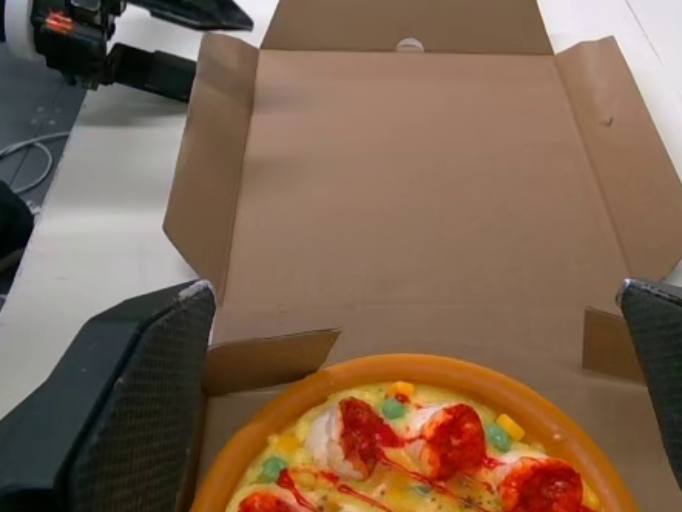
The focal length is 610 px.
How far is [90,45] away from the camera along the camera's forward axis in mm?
343

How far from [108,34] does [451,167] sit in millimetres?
217

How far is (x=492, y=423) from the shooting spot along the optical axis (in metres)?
0.25

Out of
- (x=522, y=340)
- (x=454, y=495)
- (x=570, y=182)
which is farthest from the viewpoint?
(x=570, y=182)

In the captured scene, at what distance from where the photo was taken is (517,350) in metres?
0.28

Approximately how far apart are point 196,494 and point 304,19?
324mm

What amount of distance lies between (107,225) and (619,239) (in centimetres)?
27.5

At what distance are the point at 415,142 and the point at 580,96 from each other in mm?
120

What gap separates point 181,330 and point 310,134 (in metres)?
0.30

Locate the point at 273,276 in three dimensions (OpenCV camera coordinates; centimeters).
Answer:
(-3.4, 1.0, 30.8)

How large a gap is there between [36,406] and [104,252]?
0.27m

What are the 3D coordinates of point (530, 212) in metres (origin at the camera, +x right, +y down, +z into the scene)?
(0.106, -0.025, 0.335)

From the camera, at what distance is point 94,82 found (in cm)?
36.8

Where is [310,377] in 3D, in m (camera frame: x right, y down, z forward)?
(-0.013, 0.051, 0.260)

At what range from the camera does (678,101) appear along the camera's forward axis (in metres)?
0.40

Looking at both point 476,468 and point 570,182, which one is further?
point 570,182

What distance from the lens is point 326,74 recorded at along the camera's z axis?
1.342ft

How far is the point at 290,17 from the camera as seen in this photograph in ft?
1.40

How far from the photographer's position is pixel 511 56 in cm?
42.4

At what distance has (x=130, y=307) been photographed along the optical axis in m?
0.08

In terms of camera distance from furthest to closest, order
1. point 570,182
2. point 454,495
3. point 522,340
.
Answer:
point 570,182 > point 522,340 > point 454,495

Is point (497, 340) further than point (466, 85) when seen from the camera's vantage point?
No
